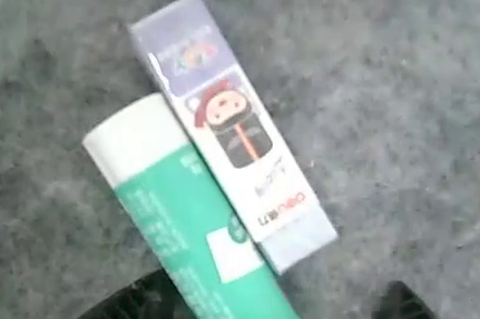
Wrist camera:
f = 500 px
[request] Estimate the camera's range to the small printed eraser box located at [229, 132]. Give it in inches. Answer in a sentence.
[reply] The distance from the camera to the small printed eraser box located at [229, 132] is 4.2 in.
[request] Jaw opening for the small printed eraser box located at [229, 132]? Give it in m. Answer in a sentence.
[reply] Measured across, the small printed eraser box located at [229, 132] comes to 0.017 m.
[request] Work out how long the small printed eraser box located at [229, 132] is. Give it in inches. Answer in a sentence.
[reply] Tip to tip, the small printed eraser box located at [229, 132] measures about 2.4 in.
